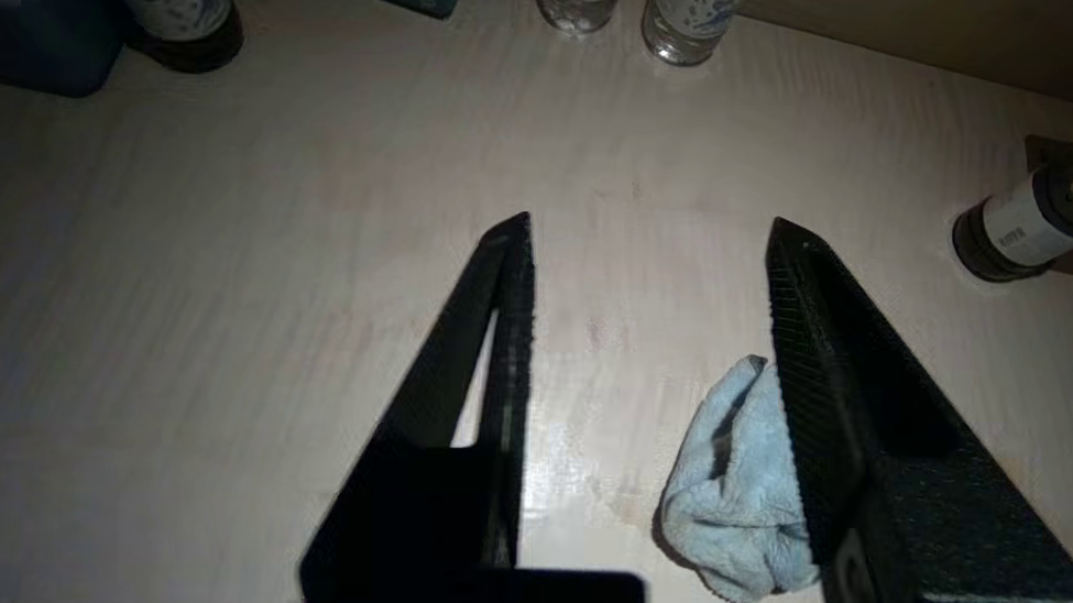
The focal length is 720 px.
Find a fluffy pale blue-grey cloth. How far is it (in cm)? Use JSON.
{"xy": [733, 515], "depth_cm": 45.4}
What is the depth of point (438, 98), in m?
0.522
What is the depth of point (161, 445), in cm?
41.4
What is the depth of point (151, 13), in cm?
43.6
